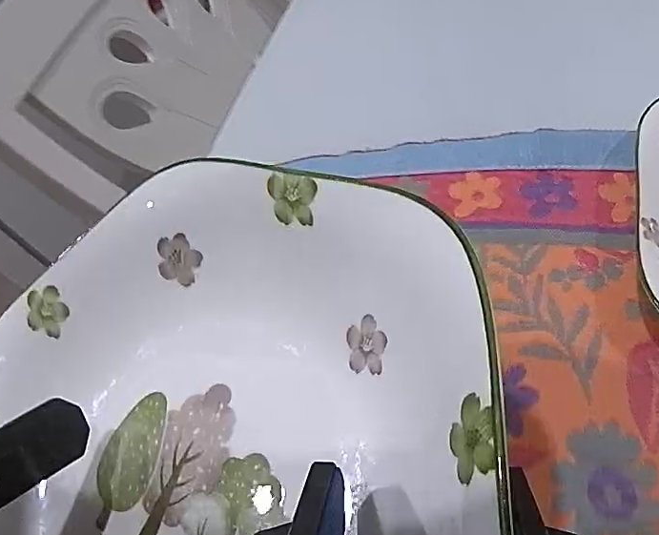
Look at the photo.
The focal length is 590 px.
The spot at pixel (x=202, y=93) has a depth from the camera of 521 millimetres.
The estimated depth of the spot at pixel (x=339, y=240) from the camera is 138 millimetres.
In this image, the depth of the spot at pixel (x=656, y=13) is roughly 325 millimetres.
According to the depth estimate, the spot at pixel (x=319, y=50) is 438 millimetres from the camera.
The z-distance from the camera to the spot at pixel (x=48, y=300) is 175 millimetres.
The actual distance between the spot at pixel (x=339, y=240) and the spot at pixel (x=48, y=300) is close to 102 millimetres.
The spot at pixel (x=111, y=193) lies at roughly 427 millimetres from the camera.
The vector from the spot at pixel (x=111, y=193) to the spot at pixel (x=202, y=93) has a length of 147 millimetres.
